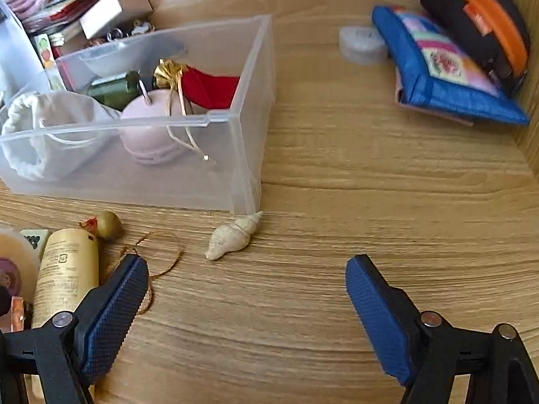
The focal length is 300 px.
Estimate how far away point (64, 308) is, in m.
0.121
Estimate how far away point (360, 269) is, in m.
0.098
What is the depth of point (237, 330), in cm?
13.5
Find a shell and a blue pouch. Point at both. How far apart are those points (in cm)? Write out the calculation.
Shell: pixel (231, 237), depth ≈ 16.1 cm
Blue pouch: pixel (442, 80), depth ≈ 17.7 cm
Difference in the image plane ≈ 19.1 cm
Depth difference = 17.7 − 16.1 = 1.6 cm
Straight-line distance = √(difference in the image plane² + depth difference²) = √(19.1² + 1.6²) = 19.2 cm
